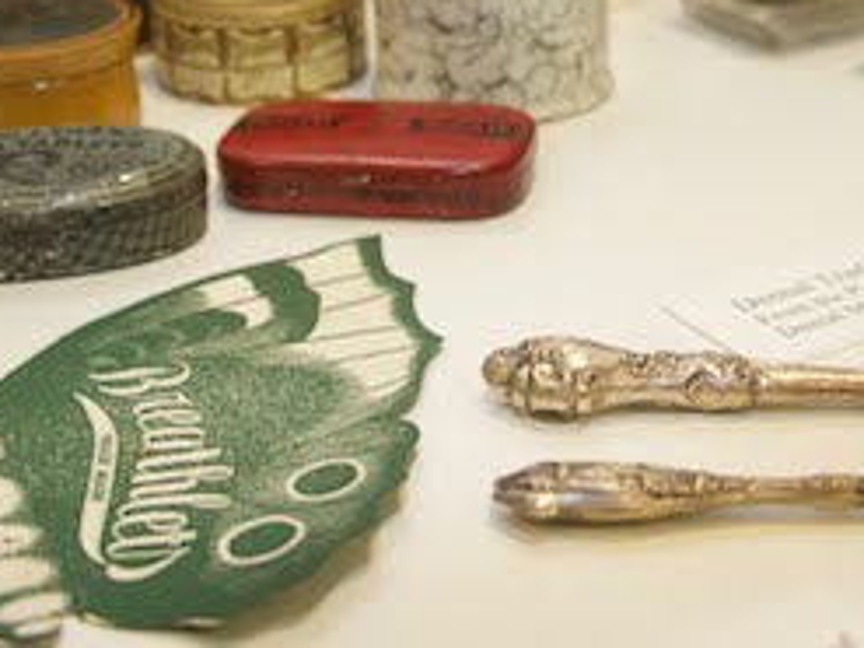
Q1. Tell me how far into the scene the red rectangular tin located at <379, 159> sits, measured from the camera. I need it in metres. Roughly is fine. Reply in plain English.
A1. Roughly 0.66 metres.

Q2. Need the red rectangular tin located at <379, 159>'s length. I need it in metres. Roughly is fine. Reply in plain English.
A2. I'd guess 0.07 metres.

Q3. What's the camera's distance to the round tin with dark lid located at <26, 204>? I need it in metres. Roughly is fine. Reply in plain English.
A3. 0.64 metres.

